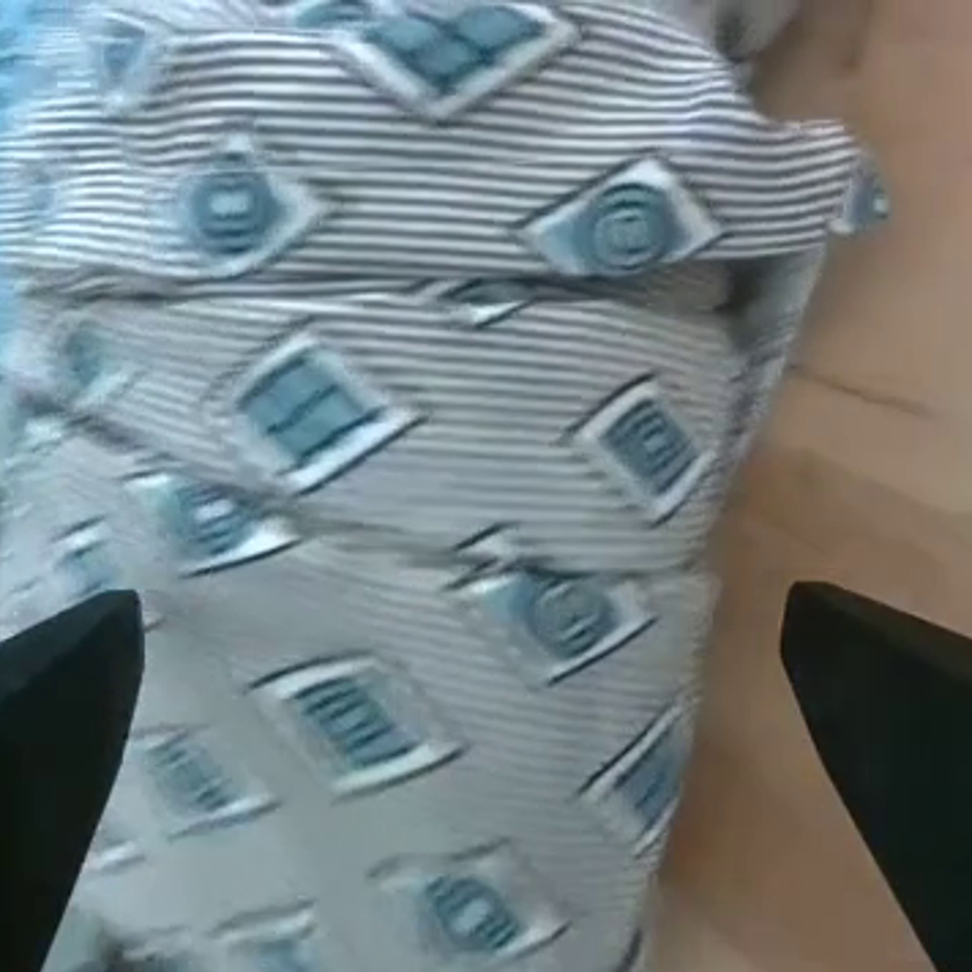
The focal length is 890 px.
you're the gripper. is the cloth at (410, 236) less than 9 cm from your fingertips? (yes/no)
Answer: Yes
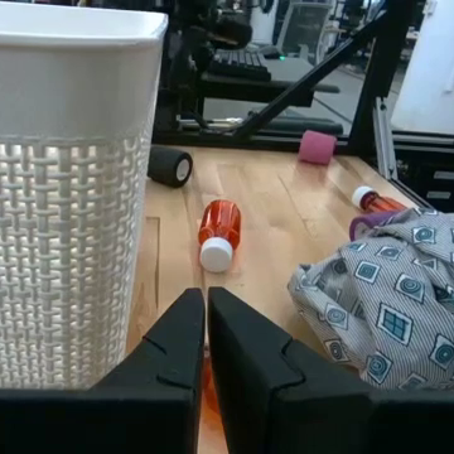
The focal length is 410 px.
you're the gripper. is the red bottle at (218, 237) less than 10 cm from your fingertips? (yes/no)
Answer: No
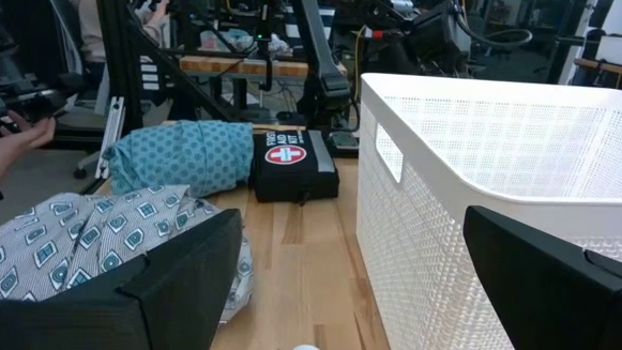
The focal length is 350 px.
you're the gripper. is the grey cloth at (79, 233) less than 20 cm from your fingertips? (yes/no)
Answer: No
